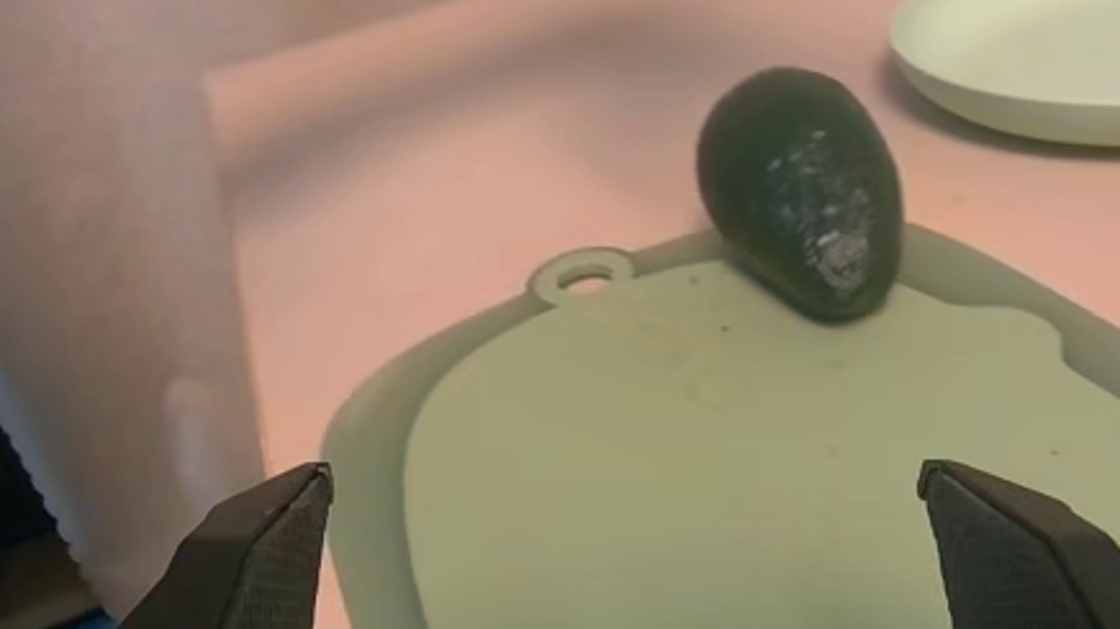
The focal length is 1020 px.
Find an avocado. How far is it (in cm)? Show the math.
Pixel: (802, 180)
Opposite edges: (725, 241), (889, 152)
Span in the image = √((889 - 725)² + (241 - 152)²) = 187 px
Actual span ≈ 5.7 cm
Distance = focal length · actual span / span in the image = 1020 · 5.7 / 187 = 31.1 cm
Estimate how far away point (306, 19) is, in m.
1.023
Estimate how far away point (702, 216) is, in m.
0.387
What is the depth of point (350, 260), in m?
0.422
